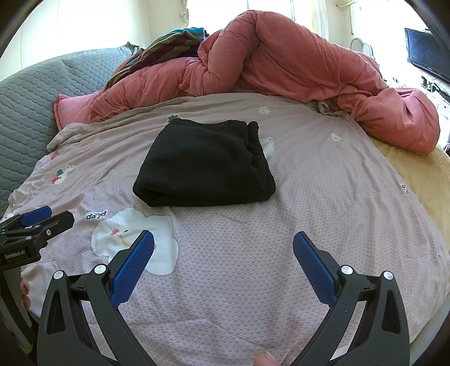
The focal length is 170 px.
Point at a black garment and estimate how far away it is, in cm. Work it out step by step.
Position in the image: (204, 165)
Endpoints: (143, 161), (267, 161)
Apparent size = 267 − 143 = 124 px
Real size ≈ 18.6 cm
Distance = focal length × real size / apparent size = 170 × 18.6 / 124 = 25.5 cm
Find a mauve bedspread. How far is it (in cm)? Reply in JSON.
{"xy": [281, 225], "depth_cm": 19.6}
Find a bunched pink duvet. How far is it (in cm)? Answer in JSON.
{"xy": [281, 64], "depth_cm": 44.6}
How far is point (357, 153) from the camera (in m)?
0.297
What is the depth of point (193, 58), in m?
0.575
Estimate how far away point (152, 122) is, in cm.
50.9
